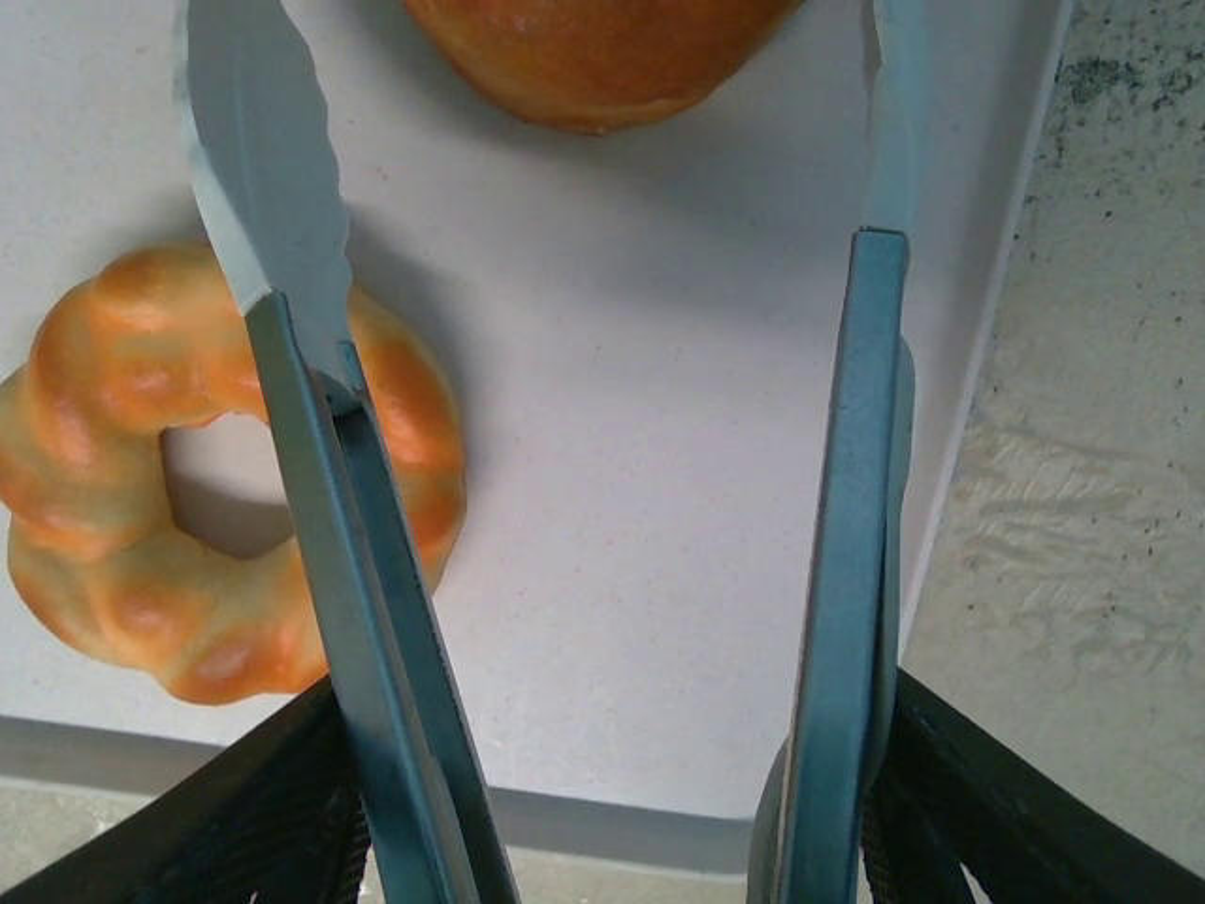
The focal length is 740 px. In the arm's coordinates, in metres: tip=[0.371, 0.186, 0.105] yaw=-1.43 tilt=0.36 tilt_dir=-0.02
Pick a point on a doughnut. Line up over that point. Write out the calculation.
Doughnut: at (113, 511)
Spot straight below the gripper: (594, 527)
Offset right in the picture: about -0.107 m
Offset up in the picture: about 0.011 m
Picture right, in the arm's axes = (cos(yaw), sin(yaw)) = (cos(-1.43), sin(-1.43)) = (0.140, -0.990)
Picture up, in the arm's axes = (-sin(yaw), cos(yaw)) = (0.990, 0.140)
Move = offset right * picture right + offset up * picture up = -0.107 * (0.140, -0.990) + 0.011 * (0.990, 0.140) = (-0.004, 0.107) m
Target = tip + move = (0.371, 0.186) + (-0.004, 0.107) = (0.367, 0.293) m
Length of the move = sqrt((-0.004)^2 + 0.107^2) = 0.107 m
Lined up before the move (within 0.02 m)? 0.107 >= 0.02, so no
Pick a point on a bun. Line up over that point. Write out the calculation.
Bun: at (586, 57)
Spot straight below the gripper: (594, 527)
Offset right in the picture: about -0.001 m
Offset up in the picture: about 0.100 m
Picture right, in the arm's axes = (cos(yaw), sin(yaw)) = (cos(-1.43), sin(-1.43)) = (0.140, -0.990)
Picture up, in the arm's axes = (-sin(yaw), cos(yaw)) = (0.990, 0.140)
Move = offset right * picture right + offset up * picture up = -0.001 * (0.140, -0.990) + 0.100 * (0.990, 0.140) = (0.099, 0.015) m
Target = tip + move = (0.371, 0.186) + (0.099, 0.015) = (0.470, 0.201) m
Length of the move = sqrt(0.099^2 + 0.015^2) = 0.100 m
Lined up before the move (within 0.02 m)? 0.100 >= 0.02, so no
